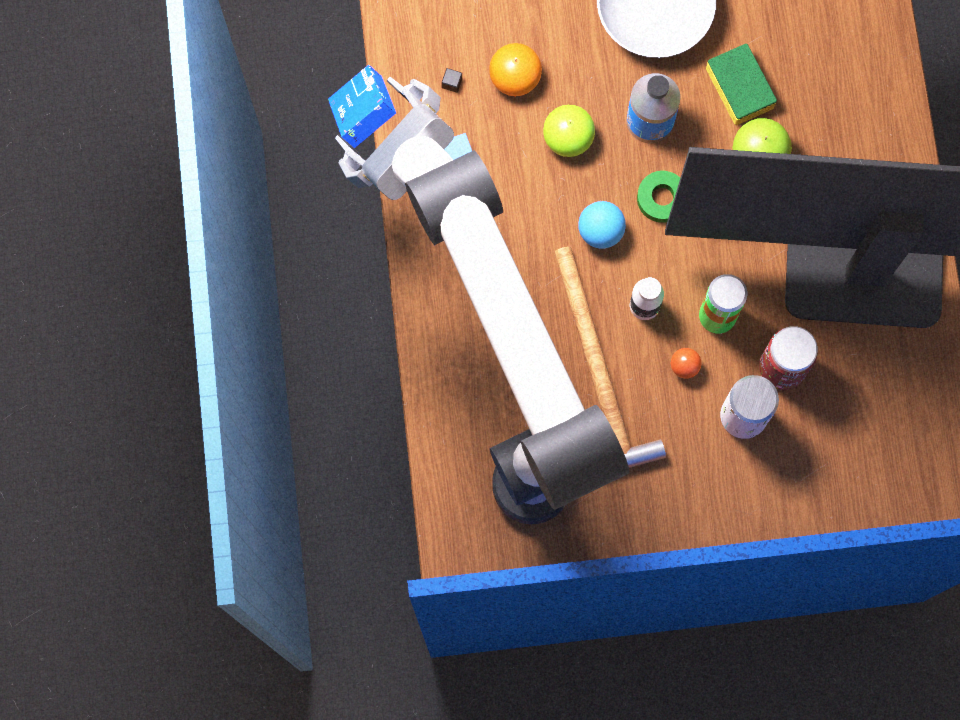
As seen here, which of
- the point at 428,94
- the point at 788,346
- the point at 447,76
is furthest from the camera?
the point at 447,76

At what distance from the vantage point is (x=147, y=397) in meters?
3.527

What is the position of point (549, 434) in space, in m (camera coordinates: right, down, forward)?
(0.075, 0.080, 2.226)

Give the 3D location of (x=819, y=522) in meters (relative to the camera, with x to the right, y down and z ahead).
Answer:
(0.469, 0.224, 2.863)

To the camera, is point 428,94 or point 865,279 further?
point 865,279

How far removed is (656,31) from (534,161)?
0.266 m

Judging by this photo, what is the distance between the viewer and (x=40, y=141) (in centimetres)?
362.7

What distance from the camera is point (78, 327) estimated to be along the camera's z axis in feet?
11.661

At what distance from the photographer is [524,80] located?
2.943m

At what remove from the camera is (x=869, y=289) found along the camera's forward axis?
2.925 m

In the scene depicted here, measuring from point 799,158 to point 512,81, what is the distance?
0.577 meters

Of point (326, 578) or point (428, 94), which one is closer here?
point (428, 94)

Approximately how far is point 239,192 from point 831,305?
87.3 centimetres

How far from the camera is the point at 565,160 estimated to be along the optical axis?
2979 mm

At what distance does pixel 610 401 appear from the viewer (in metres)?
2.876

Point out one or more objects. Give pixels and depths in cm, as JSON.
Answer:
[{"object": "jar", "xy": [788, 357], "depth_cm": 279.4}, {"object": "sponge", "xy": [741, 84], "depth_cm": 296.7}]

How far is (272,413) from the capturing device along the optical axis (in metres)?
3.189

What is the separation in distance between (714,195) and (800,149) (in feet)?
1.210
